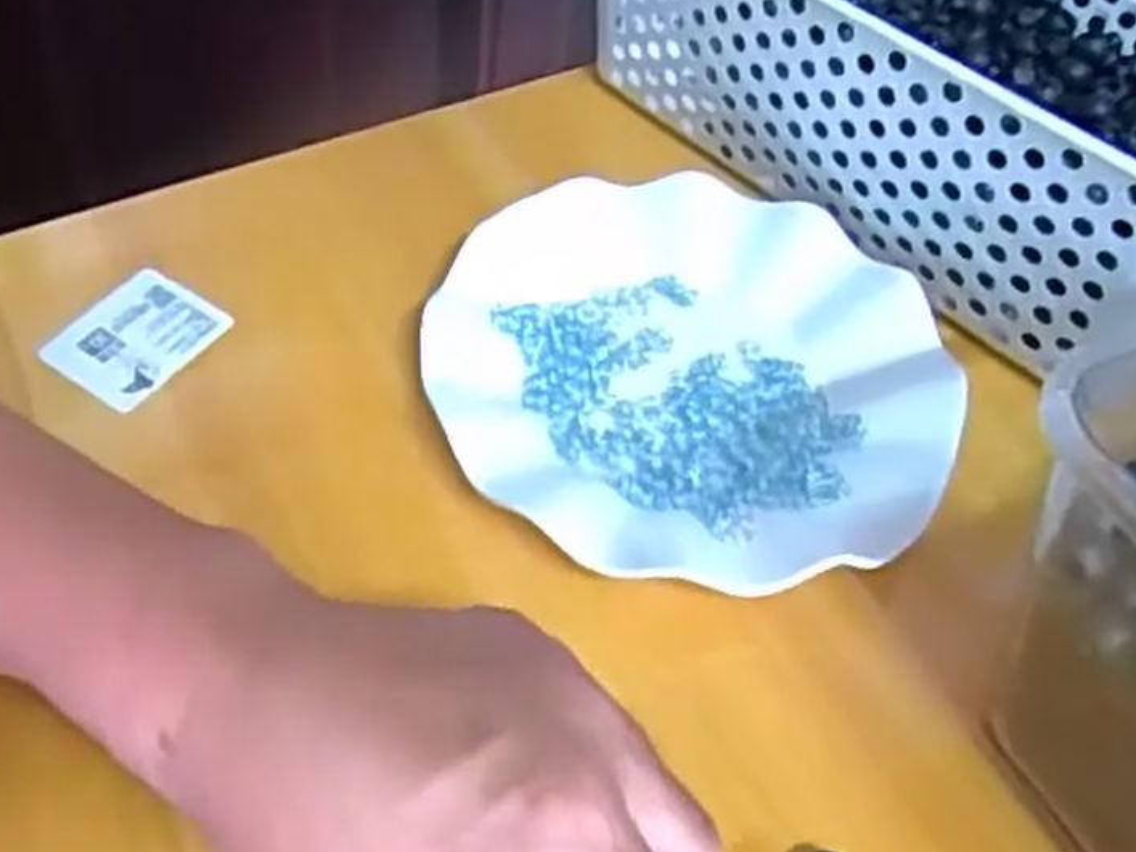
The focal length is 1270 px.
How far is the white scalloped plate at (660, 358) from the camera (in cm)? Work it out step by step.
Endpoints: (418, 374), (967, 377)
Physical size ~ 20.0 cm
Size in the image = sqrt((967 - 418)**2 + (377 - 374)**2) = 549 px
Distance = focal length * physical size / size in the image = 1270 * 20.0 / 549 = 46.3 cm
